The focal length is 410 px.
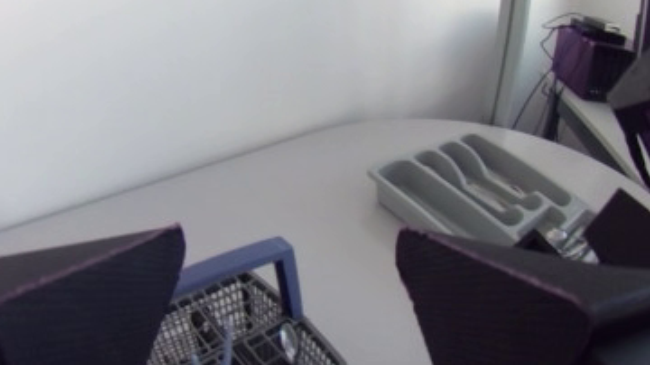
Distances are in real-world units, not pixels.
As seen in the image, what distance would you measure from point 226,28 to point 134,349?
687 mm

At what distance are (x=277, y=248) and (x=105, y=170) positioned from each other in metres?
0.513

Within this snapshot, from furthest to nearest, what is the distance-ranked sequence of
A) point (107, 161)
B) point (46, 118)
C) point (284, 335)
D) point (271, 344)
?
point (107, 161), point (46, 118), point (271, 344), point (284, 335)

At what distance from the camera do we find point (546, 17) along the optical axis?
1.504m

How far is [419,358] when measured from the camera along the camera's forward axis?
0.435 metres

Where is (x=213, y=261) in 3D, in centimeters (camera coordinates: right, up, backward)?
(-7.2, -5.3, -26.1)

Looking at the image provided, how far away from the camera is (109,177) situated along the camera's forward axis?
0.663m

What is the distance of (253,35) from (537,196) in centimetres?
58.1

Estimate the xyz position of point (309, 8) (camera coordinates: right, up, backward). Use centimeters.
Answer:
(-2.7, 34.5, -76.1)

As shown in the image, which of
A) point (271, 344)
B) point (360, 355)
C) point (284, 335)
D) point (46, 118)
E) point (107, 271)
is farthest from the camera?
point (46, 118)

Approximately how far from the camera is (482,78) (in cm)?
130.2

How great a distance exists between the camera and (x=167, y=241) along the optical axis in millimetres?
92

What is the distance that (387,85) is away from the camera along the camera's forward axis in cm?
101.0

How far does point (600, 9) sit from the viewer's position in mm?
1638

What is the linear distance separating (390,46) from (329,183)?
0.430 m

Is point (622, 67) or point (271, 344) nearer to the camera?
point (271, 344)

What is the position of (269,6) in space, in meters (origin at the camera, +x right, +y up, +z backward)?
(-0.100, 0.327, -0.707)

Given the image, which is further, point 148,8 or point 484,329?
point 148,8

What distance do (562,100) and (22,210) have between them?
155.7 centimetres

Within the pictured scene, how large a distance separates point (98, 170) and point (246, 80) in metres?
0.326

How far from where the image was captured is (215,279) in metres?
0.254

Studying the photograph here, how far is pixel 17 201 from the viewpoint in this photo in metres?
0.564

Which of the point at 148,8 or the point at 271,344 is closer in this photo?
the point at 271,344
